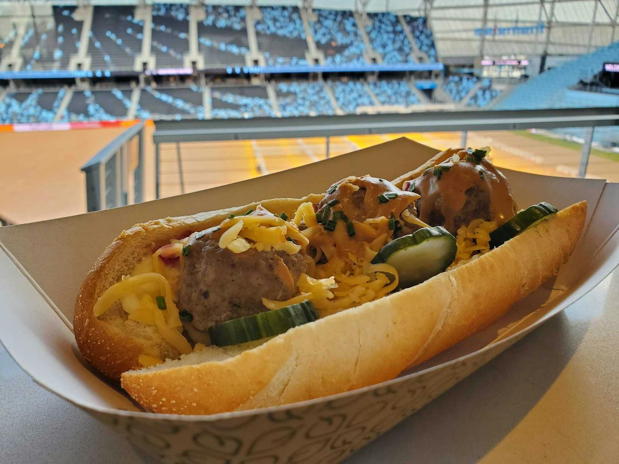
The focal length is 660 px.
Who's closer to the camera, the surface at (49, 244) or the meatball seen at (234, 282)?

The meatball seen at (234, 282)

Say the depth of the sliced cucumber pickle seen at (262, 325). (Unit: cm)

About 20.7 centimeters

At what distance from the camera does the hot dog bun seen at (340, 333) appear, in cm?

About 20.6 centimeters

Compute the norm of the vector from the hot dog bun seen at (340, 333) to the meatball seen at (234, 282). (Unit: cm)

About 3.8 centimeters

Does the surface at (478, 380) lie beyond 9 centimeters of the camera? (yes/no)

Yes

